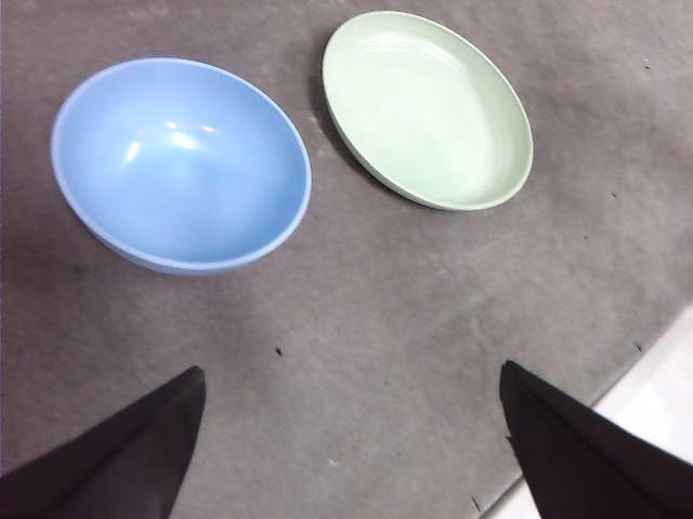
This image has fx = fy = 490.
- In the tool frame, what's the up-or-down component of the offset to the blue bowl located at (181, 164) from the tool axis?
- 0.017 meters up
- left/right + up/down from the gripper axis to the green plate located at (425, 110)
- 0.062 meters right; 0.042 meters up
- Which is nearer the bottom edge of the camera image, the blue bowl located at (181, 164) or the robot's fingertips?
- the robot's fingertips
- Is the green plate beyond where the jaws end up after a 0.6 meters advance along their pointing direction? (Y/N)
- N
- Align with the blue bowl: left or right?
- left
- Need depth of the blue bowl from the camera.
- ~0.320 meters
